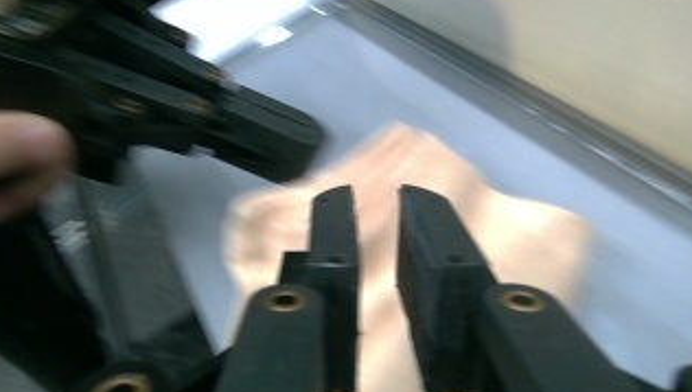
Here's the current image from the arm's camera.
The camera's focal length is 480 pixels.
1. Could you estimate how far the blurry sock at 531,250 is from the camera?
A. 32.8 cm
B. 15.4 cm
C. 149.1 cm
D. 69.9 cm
B
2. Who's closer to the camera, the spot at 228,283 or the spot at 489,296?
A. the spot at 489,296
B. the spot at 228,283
A
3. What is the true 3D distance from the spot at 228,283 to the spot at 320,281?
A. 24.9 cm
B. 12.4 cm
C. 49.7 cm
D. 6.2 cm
B
